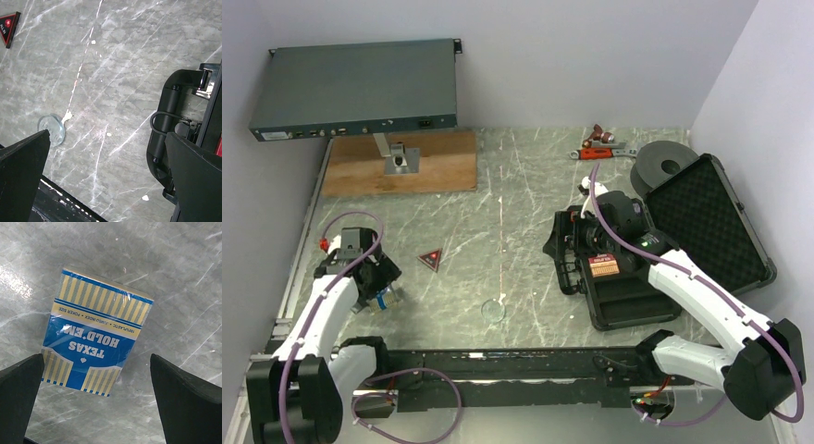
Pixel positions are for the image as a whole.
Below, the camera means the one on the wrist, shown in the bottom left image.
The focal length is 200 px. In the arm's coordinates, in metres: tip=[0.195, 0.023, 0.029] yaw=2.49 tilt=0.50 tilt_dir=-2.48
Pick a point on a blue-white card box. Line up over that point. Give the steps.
Blue-white card box: at (97, 345)
Going straight down, the gripper lands at: (94, 354)
Offset right in the picture ≈ 0.002 m
Offset up in the picture ≈ 0.007 m
Picture right, in the arm's axes = (cos(yaw), sin(yaw)) = (cos(2.49), sin(2.49)) = (-0.795, 0.606)
Picture up, in the arm's axes = (-sin(yaw), cos(yaw)) = (-0.606, -0.795)
Move = offset right * picture right + offset up * picture up = 0.002 * (-0.795, 0.606) + 0.007 * (-0.606, -0.795) = (-0.006, -0.004) m
Goal = tip + move = (0.195, 0.023) + (-0.006, -0.004) = (0.189, 0.019) m
Distance to move = sqrt((-0.006)^2 + (-0.004)^2) = 0.007 m
Lined up before moving (within 0.02 m)? 0.007 < 0.02, so yes
